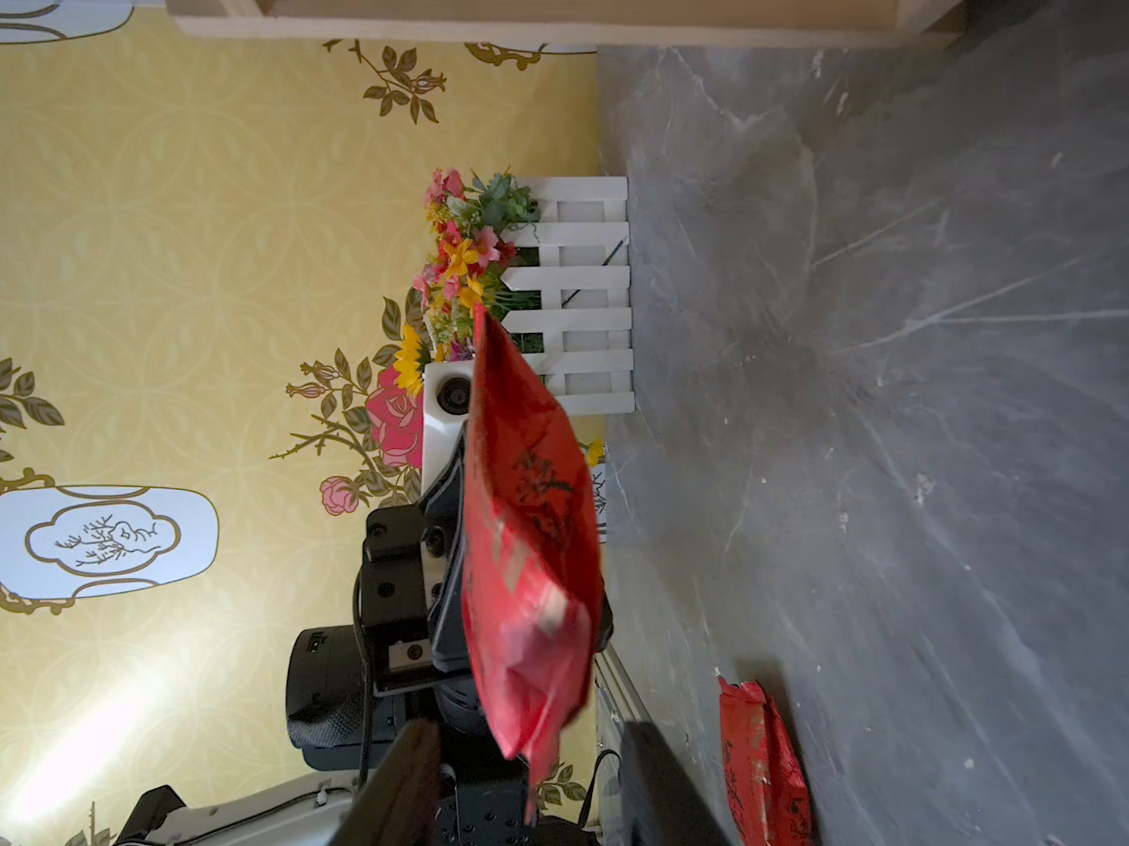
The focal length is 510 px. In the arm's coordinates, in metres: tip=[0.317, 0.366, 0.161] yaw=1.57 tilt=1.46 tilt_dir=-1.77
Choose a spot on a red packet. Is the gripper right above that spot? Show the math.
Red packet: pixel (769, 797)
Spot straight below the gripper: (557, 746)
Gap right in the image ~ -0.117 m (as if seen from straight overhead; perspective puts the point's pixel right of the landing spot)
Gap up in the image ~ -0.151 m
Image right, in the arm's axes = (cos(yaw), sin(yaw)) = (cos(1.57), sin(1.57)) = (0.001, 1.000)
Image up, in the arm's axes = (-sin(yaw), cos(yaw)) = (-1.000, 0.001)
Move = gap right * image right + gap up * image up = -0.117 * (0.001, 1.000) + (-0.151) * (-1.000, 0.001) = (0.151, -0.117) m
New position = tip + move = (0.317, 0.366) + (0.151, -0.117) = (0.468, 0.249) m
Length of the move = sqrt(0.151**2 + (-0.117)**2) = 0.191 m
Lined up (within 0.02 m)? 0.191 >= 0.02, so no
